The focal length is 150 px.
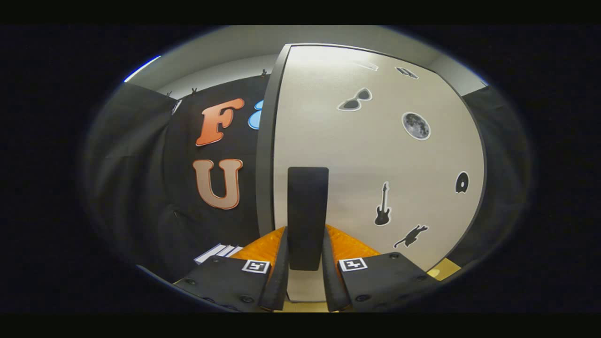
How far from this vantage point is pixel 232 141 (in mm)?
644

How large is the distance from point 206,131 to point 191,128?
6.16 inches

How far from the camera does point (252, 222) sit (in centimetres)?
61.8

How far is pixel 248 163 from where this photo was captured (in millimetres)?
624

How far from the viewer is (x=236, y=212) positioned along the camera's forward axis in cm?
62.8

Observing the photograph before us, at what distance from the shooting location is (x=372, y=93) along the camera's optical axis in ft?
0.495

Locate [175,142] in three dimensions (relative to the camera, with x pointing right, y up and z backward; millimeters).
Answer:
(-800, 237, -685)

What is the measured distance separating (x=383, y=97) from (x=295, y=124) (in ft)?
0.393

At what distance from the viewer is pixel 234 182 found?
628mm

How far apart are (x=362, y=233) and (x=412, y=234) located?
7.9cm

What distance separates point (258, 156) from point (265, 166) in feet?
0.049

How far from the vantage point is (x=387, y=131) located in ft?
0.494

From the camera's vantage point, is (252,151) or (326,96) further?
(252,151)

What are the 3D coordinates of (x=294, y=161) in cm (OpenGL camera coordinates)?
(-1.0, 1.6, -15.8)

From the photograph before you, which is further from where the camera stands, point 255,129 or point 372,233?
point 255,129

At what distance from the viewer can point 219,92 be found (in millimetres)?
731

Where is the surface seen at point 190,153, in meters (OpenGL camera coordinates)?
(-0.625, 0.136, -0.673)

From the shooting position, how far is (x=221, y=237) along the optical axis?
645 millimetres

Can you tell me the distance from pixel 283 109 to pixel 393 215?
19.1cm

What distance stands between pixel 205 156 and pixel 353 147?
0.752 meters

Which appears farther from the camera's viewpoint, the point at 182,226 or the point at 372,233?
the point at 182,226
